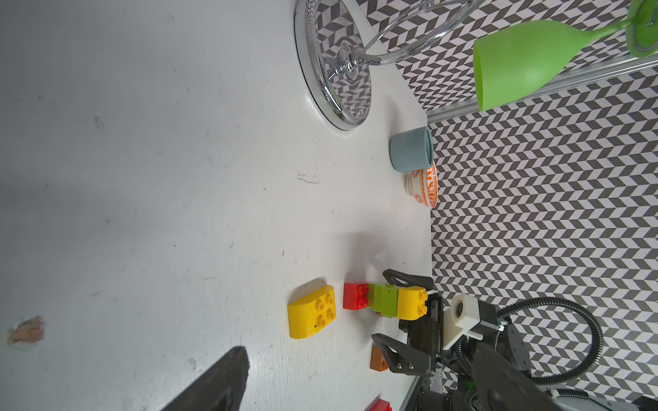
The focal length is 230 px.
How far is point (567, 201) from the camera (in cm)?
62.5
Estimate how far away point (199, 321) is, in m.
0.162
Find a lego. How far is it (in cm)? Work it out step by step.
Pixel: (312, 311)
Opposite edges: (289, 326), (334, 302)
Size in pixels = sqrt((334 - 289)^2 + (326 - 302)^2) = 51 px
True size ≈ 5.4 cm
Depth = focal length * true size / size in pixels = 230 * 5.4 / 51 = 24.4 cm
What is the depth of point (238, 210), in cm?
19.2
